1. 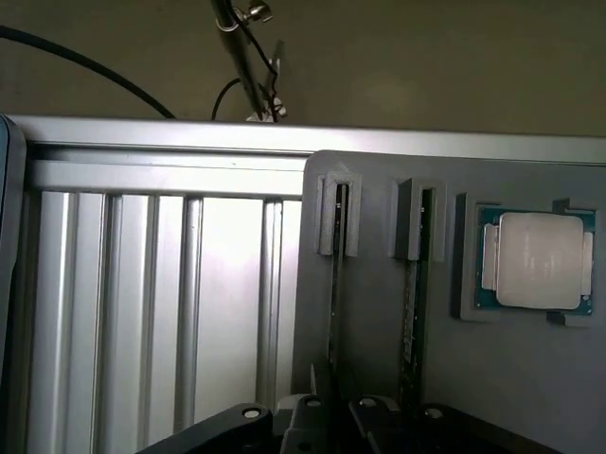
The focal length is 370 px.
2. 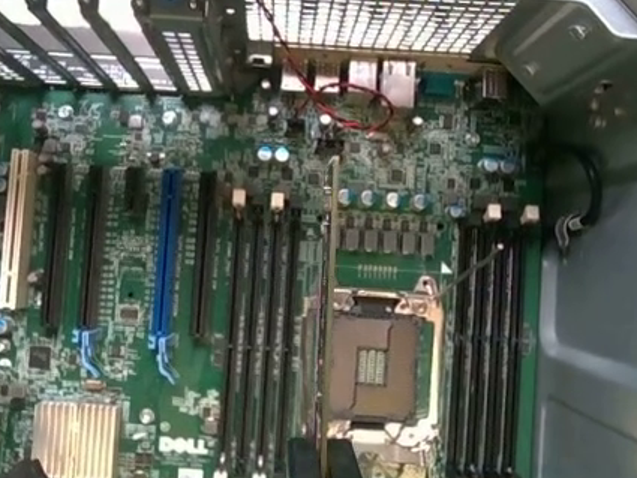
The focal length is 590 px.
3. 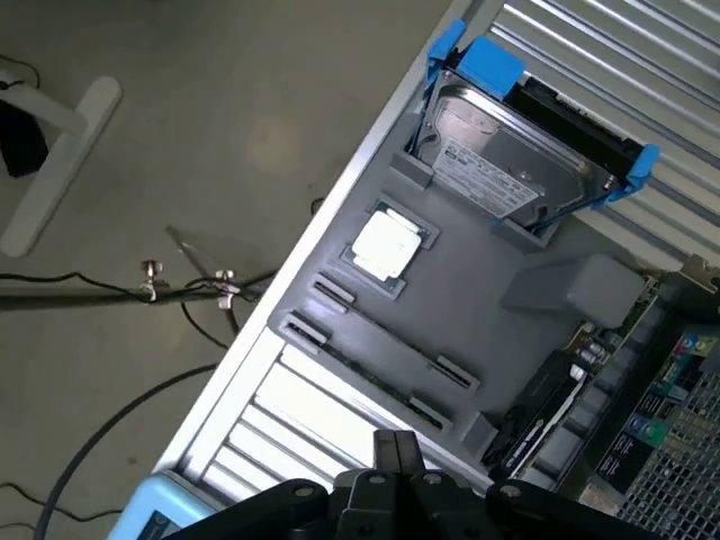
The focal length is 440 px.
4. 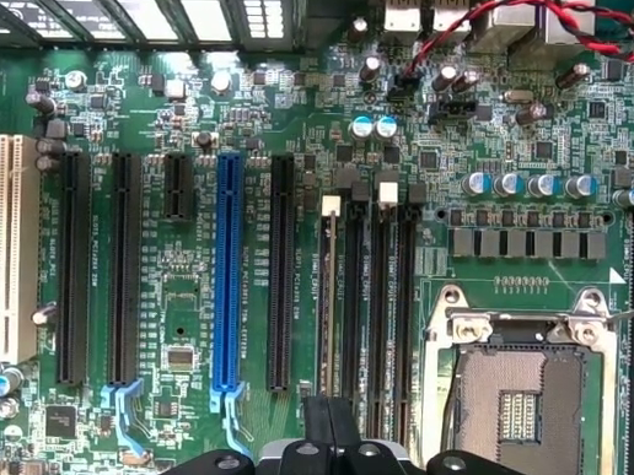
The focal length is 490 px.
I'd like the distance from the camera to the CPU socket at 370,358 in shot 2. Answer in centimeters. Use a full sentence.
The distance between the lens and the CPU socket at 370,358 in shot 2 is 32.8 cm.

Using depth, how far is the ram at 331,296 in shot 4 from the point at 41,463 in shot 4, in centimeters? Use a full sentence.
The estimated distance from the point at 41,463 in shot 4 to the ram at 331,296 in shot 4 is 13.4 cm.

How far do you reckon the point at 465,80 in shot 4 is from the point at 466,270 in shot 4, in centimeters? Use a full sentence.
From the point at 465,80 in shot 4 to the point at 466,270 in shot 4 it is 7.4 cm.

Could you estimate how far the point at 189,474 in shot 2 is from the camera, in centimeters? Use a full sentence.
Along the camera's viewing axis, the point at 189,474 in shot 2 is 31.9 cm out.

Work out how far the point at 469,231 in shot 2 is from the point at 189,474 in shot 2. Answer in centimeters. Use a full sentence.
The point at 469,231 in shot 2 and the point at 189,474 in shot 2 are 20.4 cm apart.

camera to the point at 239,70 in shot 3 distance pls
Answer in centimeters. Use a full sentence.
By my estimate, the point at 239,70 in shot 3 is 126.2 cm from the camera.

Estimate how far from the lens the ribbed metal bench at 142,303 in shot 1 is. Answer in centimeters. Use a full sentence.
The ribbed metal bench at 142,303 in shot 1 appears at a camera distance of 18.5 cm.

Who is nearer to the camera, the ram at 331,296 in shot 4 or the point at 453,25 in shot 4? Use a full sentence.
Of the ram at 331,296 in shot 4 and the point at 453,25 in shot 4, the shallower in depth is the point at 453,25 in shot 4.

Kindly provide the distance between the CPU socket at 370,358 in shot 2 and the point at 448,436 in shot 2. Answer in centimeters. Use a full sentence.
Taking depth into account, the CPU socket at 370,358 in shot 2 and the point at 448,436 in shot 2 are 6.1 cm apart.

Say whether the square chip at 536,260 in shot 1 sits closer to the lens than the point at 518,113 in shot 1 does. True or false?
true

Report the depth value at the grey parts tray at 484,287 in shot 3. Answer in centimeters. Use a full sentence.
The image puts the grey parts tray at 484,287 in shot 3 at a depth of 34.5 cm.

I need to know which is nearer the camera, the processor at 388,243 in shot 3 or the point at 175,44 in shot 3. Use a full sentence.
Looking at the processor at 388,243 in shot 3 and the point at 175,44 in shot 3, what sits nearer the lens is the processor at 388,243 in shot 3.

